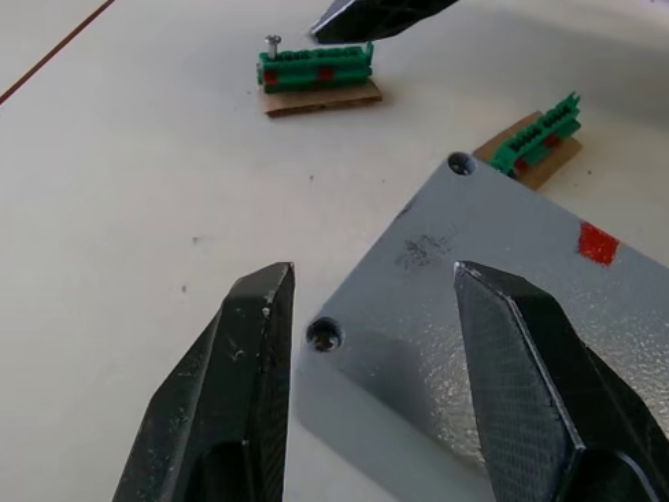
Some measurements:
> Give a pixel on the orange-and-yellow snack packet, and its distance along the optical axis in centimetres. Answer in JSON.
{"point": null, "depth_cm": null}
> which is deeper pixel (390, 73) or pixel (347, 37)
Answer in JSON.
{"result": "pixel (390, 73)"}
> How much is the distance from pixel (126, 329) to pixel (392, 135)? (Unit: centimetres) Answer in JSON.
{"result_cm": 12.9}
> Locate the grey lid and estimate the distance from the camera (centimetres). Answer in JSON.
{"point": [411, 306], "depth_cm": 12.2}
